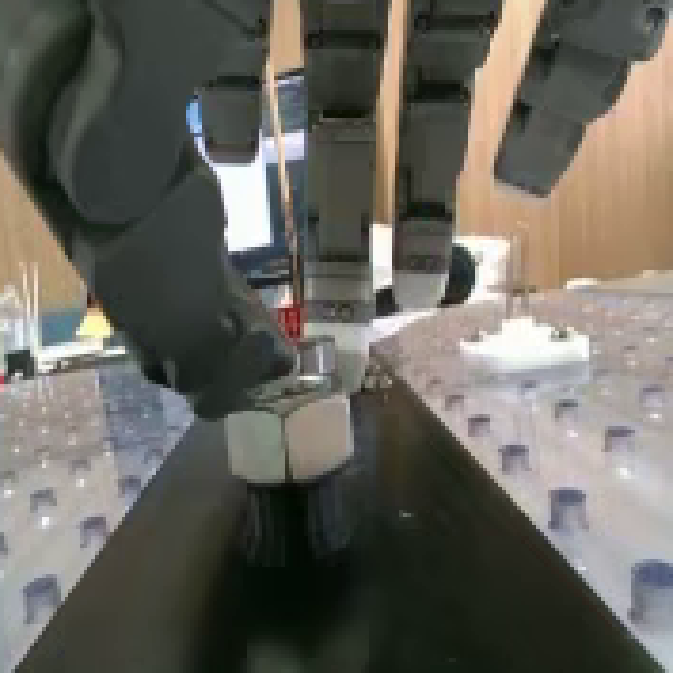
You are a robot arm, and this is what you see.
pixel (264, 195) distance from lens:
1044 millimetres
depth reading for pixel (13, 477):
164 millimetres
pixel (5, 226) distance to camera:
2681 millimetres
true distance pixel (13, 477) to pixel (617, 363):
206 millimetres
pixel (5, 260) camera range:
2688 millimetres
